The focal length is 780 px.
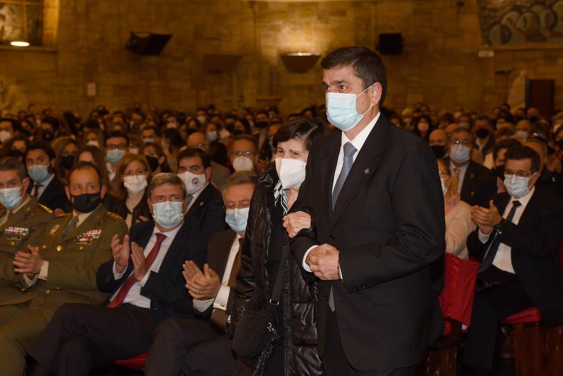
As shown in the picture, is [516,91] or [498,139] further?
[516,91]

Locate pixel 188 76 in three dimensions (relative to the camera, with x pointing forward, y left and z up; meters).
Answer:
(25.25, 3.02, 3.63)

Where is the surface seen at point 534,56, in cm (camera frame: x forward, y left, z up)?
(2476, -808, 418)

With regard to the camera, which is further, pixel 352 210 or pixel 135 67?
pixel 135 67

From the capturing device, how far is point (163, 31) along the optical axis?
977 inches

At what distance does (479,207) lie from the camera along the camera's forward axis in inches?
190

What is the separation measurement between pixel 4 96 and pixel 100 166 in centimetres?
1652

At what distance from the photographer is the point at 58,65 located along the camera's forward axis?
23074 mm

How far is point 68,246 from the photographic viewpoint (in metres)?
4.98

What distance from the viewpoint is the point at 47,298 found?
15.9 ft

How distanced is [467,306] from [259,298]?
1.93 m

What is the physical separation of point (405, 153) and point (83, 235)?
9.83 feet

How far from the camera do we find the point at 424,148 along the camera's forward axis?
2578 millimetres

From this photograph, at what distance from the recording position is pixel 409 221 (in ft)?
8.17

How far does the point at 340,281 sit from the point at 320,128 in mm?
871

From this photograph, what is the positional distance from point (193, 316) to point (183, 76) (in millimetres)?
21273

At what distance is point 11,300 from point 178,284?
1209 millimetres

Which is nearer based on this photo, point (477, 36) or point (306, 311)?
point (306, 311)

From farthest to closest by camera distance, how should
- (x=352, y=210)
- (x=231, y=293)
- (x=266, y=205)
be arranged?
(x=231, y=293), (x=266, y=205), (x=352, y=210)

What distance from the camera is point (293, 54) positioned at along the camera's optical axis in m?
25.6

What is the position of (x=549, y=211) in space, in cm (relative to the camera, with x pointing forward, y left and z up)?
(494, -171, -15)

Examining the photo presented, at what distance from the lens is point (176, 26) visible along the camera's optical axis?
81.7 ft

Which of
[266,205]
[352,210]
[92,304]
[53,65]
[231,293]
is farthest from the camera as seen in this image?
[53,65]
